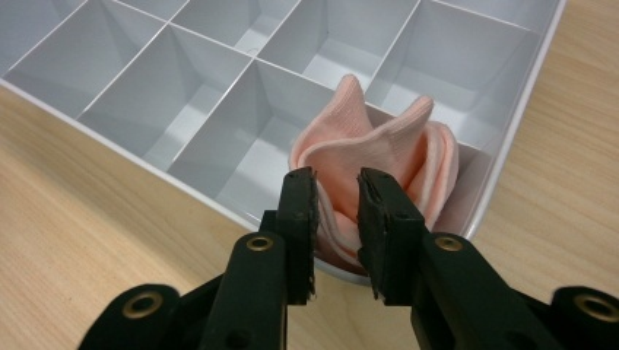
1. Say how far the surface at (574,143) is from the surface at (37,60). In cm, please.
34.0 centimetres
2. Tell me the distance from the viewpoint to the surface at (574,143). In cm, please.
20.1 centimetres
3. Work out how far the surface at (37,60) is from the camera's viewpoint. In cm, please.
19.3 centimetres
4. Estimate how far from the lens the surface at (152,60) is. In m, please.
0.193 metres
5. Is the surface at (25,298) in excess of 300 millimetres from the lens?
no
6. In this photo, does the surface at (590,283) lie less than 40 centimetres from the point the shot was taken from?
yes
